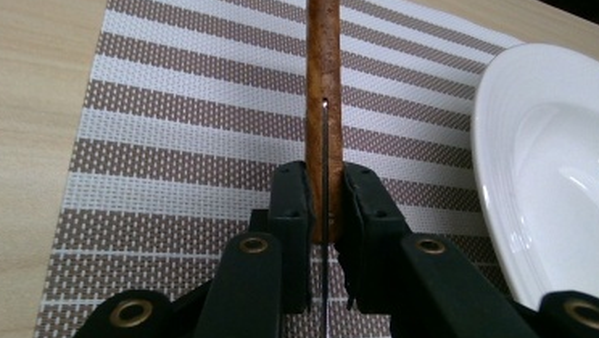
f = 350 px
- Which is at less depth: the white plate at pixel (564, 176) or pixel (464, 32)? Tell me briefly.
- That's the white plate at pixel (564, 176).
- depth check: pixel (102, 18) vs pixel (454, 124), which is farther
Tell me briefly.
- It's pixel (454, 124).
- Of the two, pixel (332, 266) and pixel (113, 317), which one is farther back? Tell me briefly.
- Pixel (332, 266).
- Is it the case that pixel (414, 47) lies farther from the camera than pixel (549, 234)?
- Yes
- Any idea how far the white plate at pixel (564, 176) is from pixel (102, 18) (centimeters)? Tell me briefly.
- roughly 22.5 cm
- Straight-line distance, pixel (454, 124) to pixel (464, 32) (centimeters)? Tell me briefly.
- Roughly 8.6 cm in a straight line.
- Using depth, how far is pixel (332, 266) from pixel (414, 47) (centimeters)? Tell me briefly.
- Around 14.7 cm.
